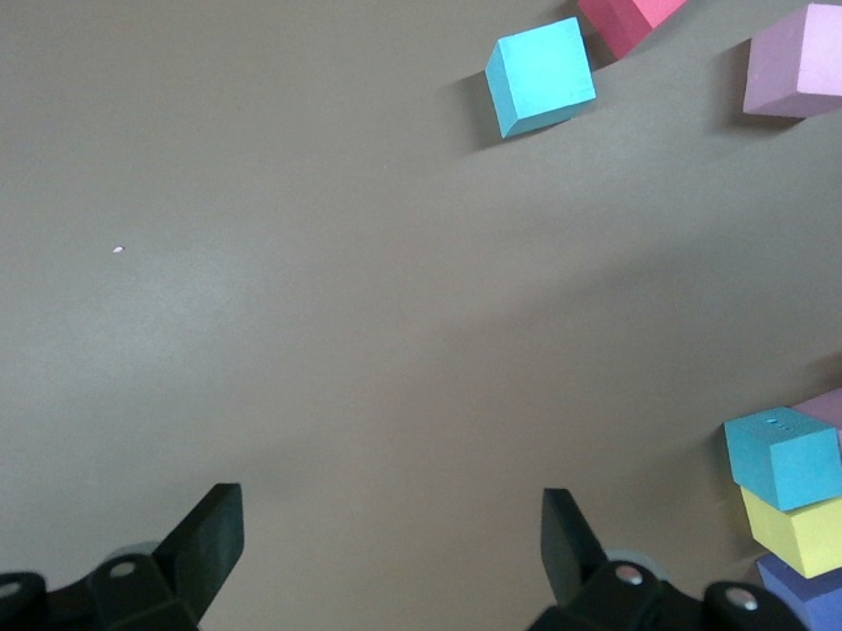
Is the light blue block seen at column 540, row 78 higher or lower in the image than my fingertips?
Higher.

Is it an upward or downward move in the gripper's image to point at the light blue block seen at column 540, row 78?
Up.

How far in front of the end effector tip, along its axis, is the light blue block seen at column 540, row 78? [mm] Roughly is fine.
Around 229mm.

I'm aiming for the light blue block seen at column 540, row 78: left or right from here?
Right.

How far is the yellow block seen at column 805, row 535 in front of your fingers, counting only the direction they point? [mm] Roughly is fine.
Around 250mm.

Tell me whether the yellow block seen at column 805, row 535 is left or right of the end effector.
Right.

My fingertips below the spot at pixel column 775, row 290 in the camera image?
Yes.

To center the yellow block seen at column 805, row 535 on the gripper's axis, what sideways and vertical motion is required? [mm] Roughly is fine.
329mm right / 140mm down.

